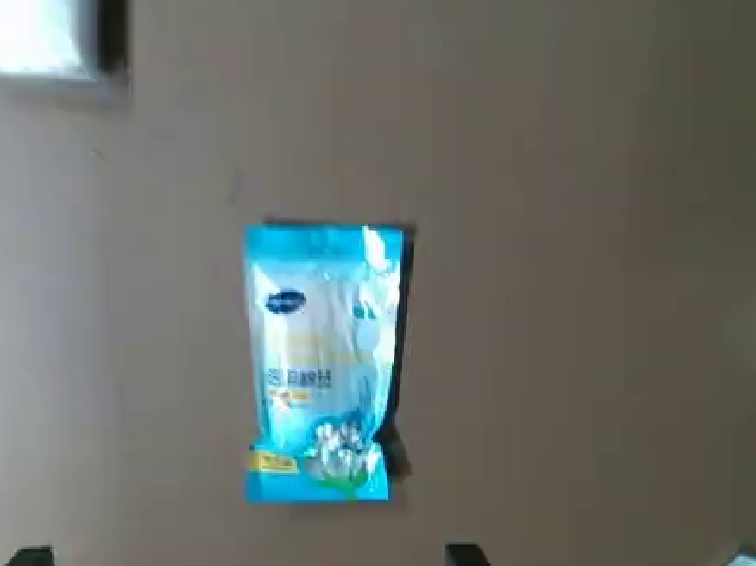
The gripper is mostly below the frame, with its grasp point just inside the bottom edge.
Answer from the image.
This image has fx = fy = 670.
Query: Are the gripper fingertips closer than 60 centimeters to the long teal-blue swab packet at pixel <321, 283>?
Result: Yep
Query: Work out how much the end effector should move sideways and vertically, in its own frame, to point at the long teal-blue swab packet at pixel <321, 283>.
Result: Right by 2.5 centimeters, up by 4.6 centimeters
